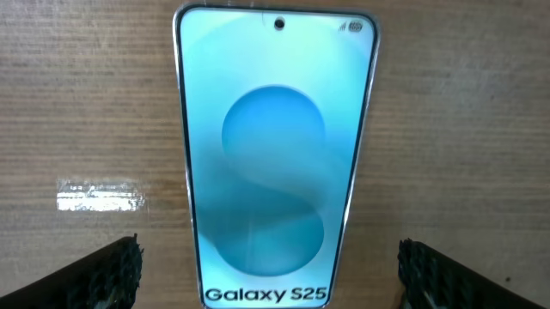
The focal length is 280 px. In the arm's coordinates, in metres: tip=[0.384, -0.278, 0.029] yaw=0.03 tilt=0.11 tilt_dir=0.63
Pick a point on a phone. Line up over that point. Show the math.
Phone: at (276, 63)
Where the gripper would land: (267, 203)
Gap right in the image ≈ 0.004 m
Gap up in the image ≈ 0.060 m
Image right, in the arm's axes = (cos(yaw), sin(yaw)) = (cos(0.03), sin(0.03)) = (1.000, 0.030)
Image up, in the arm's axes = (-sin(yaw), cos(yaw)) = (-0.030, 1.000)
Move = gap right · image right + gap up · image up = 0.004 · (1.000, 0.030) + 0.060 · (-0.030, 1.000) = (0.002, 0.060) m
New position = tip + move = (0.384, -0.278) + (0.002, 0.060) = (0.386, -0.218) m
Length of the move = √(0.002² + 0.060²) = 0.060 m
Lined up already (within 0.02 m)? 0.060 ≥ 0.02, so no
